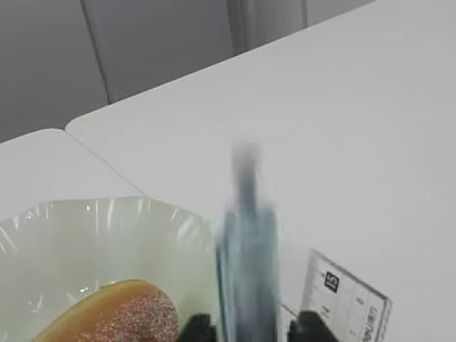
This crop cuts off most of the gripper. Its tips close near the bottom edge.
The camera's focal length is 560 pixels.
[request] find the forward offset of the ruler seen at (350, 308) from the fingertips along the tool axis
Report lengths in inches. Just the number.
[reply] 1.1
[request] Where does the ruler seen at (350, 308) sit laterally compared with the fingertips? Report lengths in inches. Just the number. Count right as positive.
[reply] 1.1
